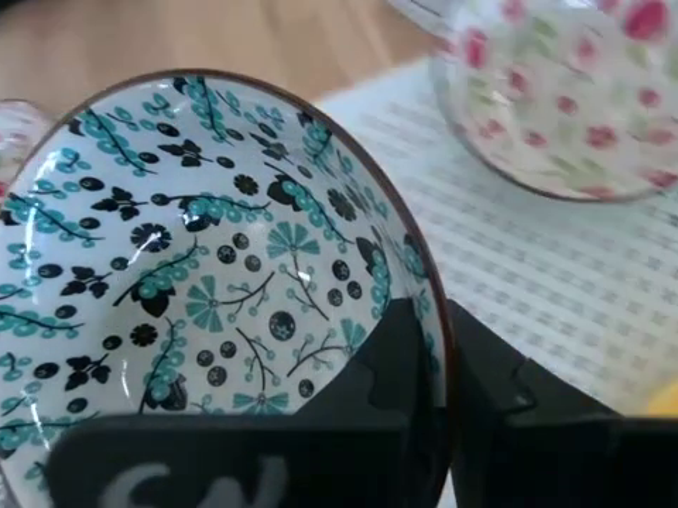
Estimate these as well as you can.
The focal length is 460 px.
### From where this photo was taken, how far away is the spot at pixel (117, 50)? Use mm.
482 mm.

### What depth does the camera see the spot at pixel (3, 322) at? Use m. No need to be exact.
0.15 m.

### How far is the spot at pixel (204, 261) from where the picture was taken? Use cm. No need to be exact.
16 cm.

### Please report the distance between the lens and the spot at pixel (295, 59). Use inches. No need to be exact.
17 in.

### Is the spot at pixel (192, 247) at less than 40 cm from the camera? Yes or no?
Yes.

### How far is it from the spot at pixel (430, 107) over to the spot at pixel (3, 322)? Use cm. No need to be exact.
21 cm.

